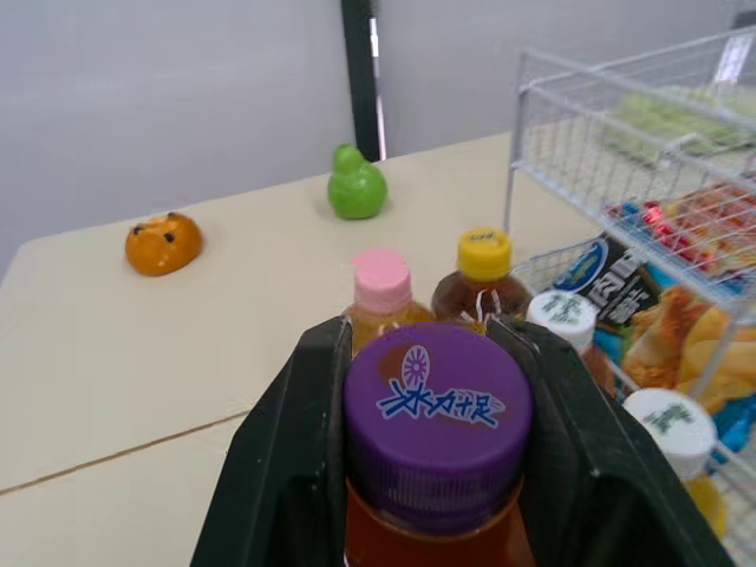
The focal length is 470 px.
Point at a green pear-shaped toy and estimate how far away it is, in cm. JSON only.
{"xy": [358, 191], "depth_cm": 55.4}
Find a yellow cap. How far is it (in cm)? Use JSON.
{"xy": [484, 254], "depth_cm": 25.1}
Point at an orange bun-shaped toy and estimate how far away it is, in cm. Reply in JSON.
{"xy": [163, 242], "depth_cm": 51.2}
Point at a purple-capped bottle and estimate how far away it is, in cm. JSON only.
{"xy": [440, 406], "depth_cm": 7.0}
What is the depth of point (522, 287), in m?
0.28
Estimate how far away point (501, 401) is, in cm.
7.0
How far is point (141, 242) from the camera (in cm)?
50.8
